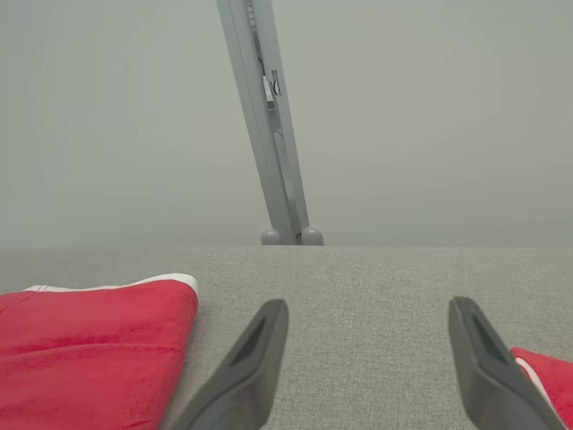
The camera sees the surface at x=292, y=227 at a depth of 76 cm.
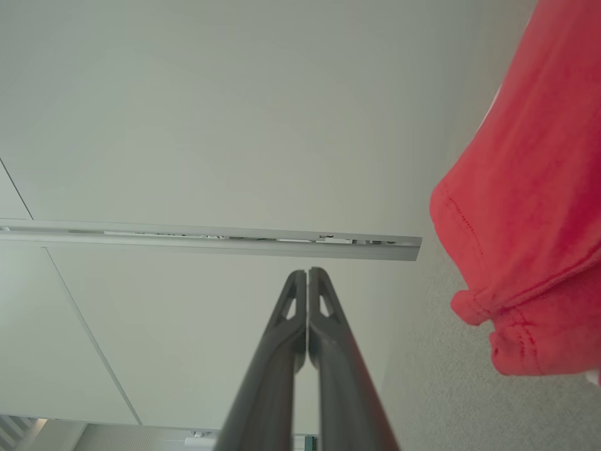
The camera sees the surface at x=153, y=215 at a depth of 79 cm.
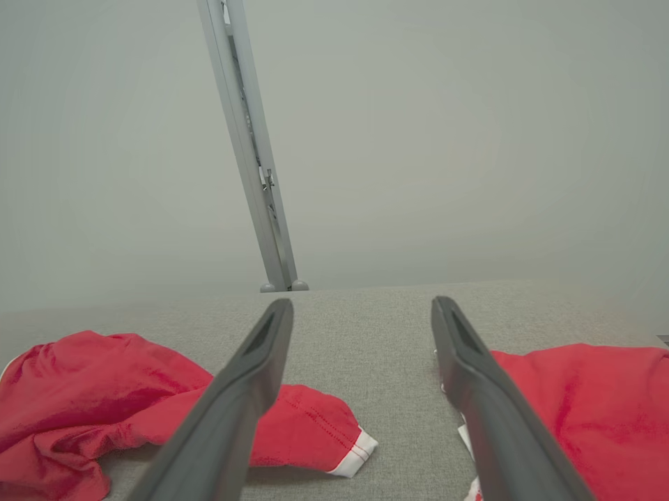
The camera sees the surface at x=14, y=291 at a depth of 97 cm.
